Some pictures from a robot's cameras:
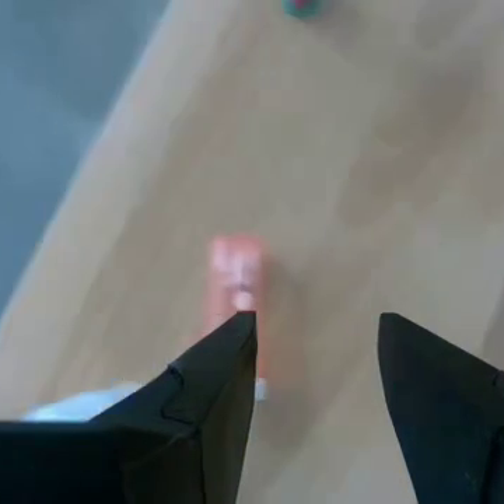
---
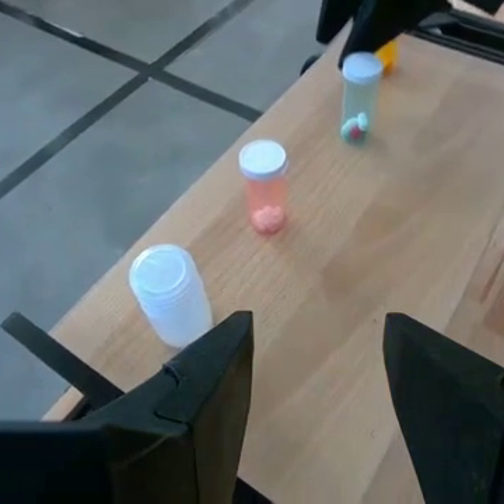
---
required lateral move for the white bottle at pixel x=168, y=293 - Left.
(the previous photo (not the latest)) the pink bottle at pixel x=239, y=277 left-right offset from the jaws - Left by 3.0 cm.
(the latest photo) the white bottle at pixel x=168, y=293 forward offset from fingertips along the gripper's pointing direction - 10.1 cm.
